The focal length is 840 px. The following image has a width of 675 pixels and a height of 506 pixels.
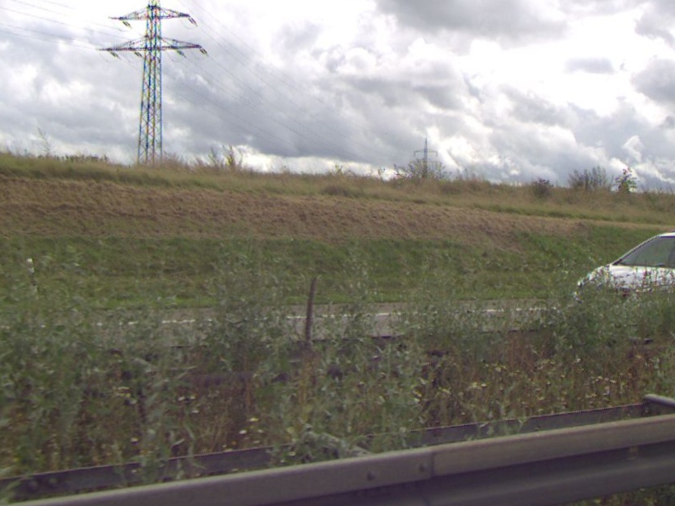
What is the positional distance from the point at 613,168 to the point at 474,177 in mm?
9731

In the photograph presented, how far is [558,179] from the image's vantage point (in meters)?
40.7

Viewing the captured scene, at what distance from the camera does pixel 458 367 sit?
497cm

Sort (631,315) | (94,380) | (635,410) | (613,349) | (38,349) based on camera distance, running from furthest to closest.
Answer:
(631,315), (613,349), (635,410), (94,380), (38,349)

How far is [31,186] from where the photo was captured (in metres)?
20.2

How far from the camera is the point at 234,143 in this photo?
3132cm

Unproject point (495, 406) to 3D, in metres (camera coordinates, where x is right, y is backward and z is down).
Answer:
(0.85, -4.57, 0.79)

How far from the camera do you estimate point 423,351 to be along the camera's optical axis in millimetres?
5237

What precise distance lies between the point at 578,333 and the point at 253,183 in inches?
761

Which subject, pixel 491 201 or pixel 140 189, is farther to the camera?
pixel 491 201

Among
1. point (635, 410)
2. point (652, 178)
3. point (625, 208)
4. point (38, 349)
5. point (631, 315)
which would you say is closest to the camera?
point (38, 349)

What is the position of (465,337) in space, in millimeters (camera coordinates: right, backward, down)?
(808, -5390, 516)

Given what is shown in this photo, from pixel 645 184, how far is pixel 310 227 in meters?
27.5

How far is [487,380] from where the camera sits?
4521 mm

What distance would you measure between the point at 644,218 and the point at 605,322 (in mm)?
28958

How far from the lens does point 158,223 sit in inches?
824

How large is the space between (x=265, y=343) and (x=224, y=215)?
17.6 metres

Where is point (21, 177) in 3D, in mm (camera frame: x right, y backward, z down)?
(-7832, -20447, -1795)

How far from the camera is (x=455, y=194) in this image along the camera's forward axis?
29713mm

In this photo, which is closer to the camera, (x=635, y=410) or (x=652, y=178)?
(x=635, y=410)

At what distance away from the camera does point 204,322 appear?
15.5 ft

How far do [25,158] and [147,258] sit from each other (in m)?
4.62

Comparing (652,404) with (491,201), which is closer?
(652,404)
